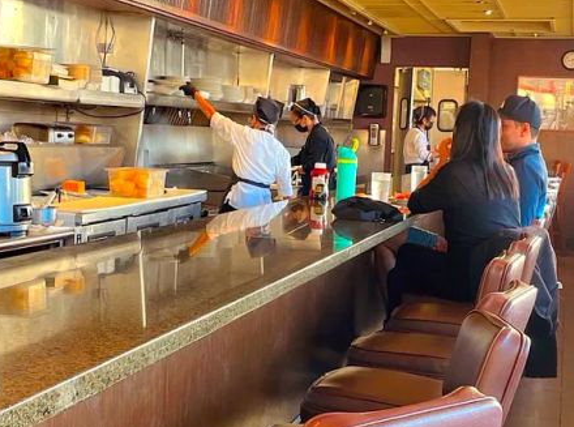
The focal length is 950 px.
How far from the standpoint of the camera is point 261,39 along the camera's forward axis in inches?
356

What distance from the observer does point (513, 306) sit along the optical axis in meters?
2.23

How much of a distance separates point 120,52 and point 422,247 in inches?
120

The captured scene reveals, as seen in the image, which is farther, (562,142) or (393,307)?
(562,142)

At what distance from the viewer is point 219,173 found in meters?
8.95

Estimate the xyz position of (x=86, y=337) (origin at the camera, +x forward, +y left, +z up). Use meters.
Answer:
(1.76, 0.37, -0.23)

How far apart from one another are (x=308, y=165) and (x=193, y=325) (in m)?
6.90

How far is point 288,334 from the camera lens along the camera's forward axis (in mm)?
3881

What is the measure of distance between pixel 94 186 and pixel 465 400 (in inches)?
225

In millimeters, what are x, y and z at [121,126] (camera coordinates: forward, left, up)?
(6886, 1202, 637)

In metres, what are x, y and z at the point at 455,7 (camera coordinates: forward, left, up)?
(11.04, -1.91, 2.34)

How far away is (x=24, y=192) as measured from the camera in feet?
15.9

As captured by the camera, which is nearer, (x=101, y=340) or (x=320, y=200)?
(x=101, y=340)

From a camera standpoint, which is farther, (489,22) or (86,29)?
(489,22)

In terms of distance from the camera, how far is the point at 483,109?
4615 millimetres

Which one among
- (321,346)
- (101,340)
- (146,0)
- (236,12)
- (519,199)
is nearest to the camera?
(101,340)

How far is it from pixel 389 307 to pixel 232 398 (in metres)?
1.79

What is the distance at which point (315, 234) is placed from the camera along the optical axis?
3853mm

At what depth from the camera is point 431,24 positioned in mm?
12874

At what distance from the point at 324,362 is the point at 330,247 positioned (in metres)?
1.22

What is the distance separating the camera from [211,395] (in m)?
3.01

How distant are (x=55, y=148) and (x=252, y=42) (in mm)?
3008

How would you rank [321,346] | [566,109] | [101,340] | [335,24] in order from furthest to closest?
[566,109] → [335,24] → [321,346] → [101,340]
